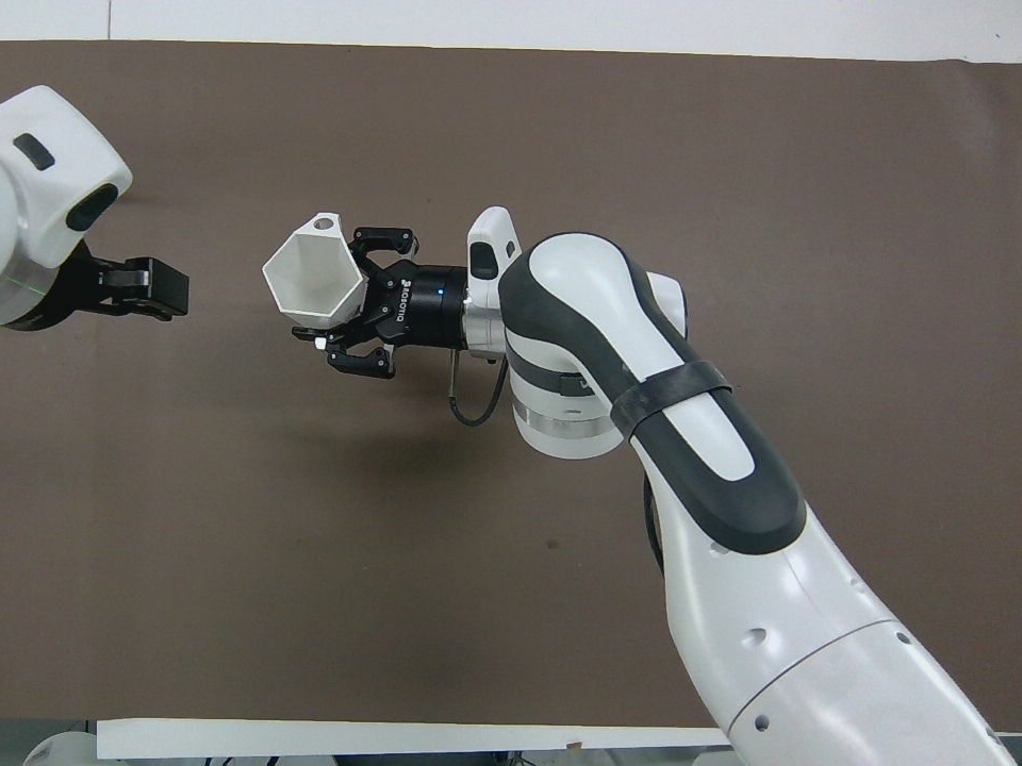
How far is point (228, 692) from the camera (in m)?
0.82
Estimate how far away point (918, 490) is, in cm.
84.4
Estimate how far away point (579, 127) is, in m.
0.88
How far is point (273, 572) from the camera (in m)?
0.84
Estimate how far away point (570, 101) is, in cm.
88.1
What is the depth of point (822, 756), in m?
0.34
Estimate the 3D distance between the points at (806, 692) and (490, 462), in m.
0.51
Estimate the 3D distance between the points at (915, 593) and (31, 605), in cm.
101.2
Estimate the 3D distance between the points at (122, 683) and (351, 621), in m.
0.27
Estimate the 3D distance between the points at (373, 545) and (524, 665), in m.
0.22
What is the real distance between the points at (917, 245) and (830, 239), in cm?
10.7
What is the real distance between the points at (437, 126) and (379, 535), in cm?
49.6
